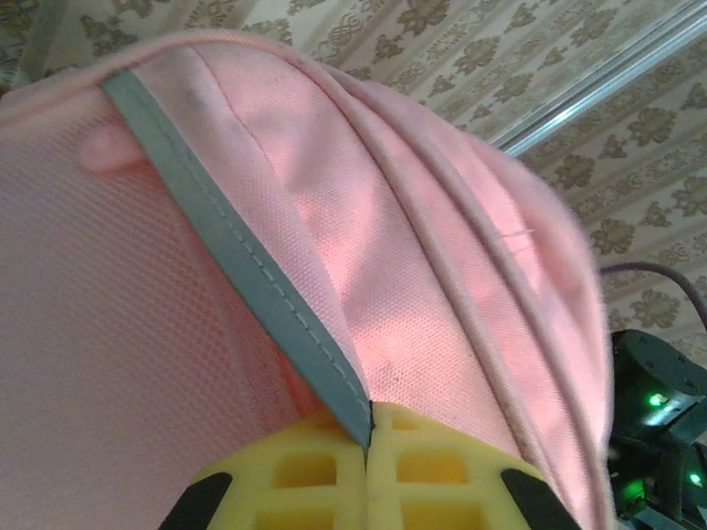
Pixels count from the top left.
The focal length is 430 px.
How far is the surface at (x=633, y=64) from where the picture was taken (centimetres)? It's about 72.8 centimetres away.
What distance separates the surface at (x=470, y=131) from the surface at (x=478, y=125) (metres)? Looks like 0.020 metres.
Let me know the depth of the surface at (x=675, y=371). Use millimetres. It's about 284 millimetres away.
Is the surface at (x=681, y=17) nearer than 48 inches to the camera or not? Yes.
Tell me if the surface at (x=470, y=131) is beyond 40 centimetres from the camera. Yes.
